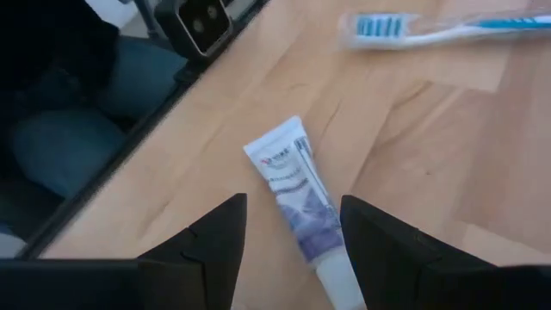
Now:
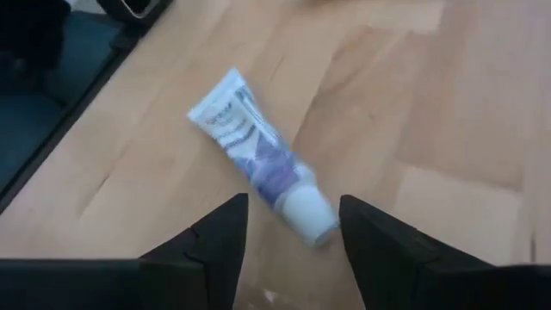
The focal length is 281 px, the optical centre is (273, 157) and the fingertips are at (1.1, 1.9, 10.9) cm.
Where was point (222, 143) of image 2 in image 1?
[273, 187]
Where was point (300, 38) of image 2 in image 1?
[357, 86]
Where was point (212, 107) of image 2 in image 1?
[268, 149]
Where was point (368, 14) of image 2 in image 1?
[426, 67]
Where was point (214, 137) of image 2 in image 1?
[266, 178]
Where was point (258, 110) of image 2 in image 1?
[313, 164]
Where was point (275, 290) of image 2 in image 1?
out of view
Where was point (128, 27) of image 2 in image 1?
[191, 62]
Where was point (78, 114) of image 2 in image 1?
[140, 141]
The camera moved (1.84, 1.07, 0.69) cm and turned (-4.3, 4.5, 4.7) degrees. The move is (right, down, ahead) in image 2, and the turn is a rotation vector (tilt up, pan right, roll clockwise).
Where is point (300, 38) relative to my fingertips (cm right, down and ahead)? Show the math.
In image 1: (357, 86)
Lens distortion: small
Corrected for the turn = (357, 86) rotated by (4.3, -4.5, -4.7) degrees = (328, 59)
Parallax in x = 328 - 300 = 28 px
Pixels from centre = 328 - 273 = 55 px
Depth = (focal length * move right - pixels from centre * move ahead) / parallax = (281 * 1.84 - 55 * 0.69) / 28 = (517.04 - 37.95) / 28 = 479.09 / 28 = 17.1 cm
Right of the camera = (x - centre x) * depth / focal length = (300 - 273) * 17.1 / 281 = 1.6 cm
Down from the camera = (y - centre y) * depth / focal length = (38 - 157) * 17.1 / 281 = -7.2 cm
From the fingertips = (right, down, depth) - fingertips = (1.6, -7.2, 17.1) - (1.1, 1.9, 10.9) = (0.5, -9.1, 6.2) cm
Would closing now pinch that exact spot? no
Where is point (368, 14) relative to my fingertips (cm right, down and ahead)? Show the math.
In image 1: (426, 67)
Lens distortion: small
Corrected for the turn = (426, 67) rotated by (4.3, -4.5, -4.7) degrees = (394, 36)
Parallax in x = 394 - 368 = 26 px
Pixels from centre = 394 - 273 = 121 px
Depth = (focal length * move right - pixels from centre * move ahead) / parallax = (281 * 1.84 - 121 * 0.69) / 26 = (517.04 - 83.49) / 26 = 433.55 / 26 = 16.7 cm
Right of the camera = (x - centre x) * depth / focal length = (368 - 273) * 16.7 / 281 = 5.6 cm
Down from the camera = (y - centre y) * depth / focal length = (14 - 157) * 16.7 / 281 = -8.5 cm
From the fingertips = (right, down, depth) - fingertips = (5.6, -8.5, 16.7) - (1.1, 1.9, 10.9) = (4.5, -10.4, 5.8) cm
Would closing now pinch that exact spot? no
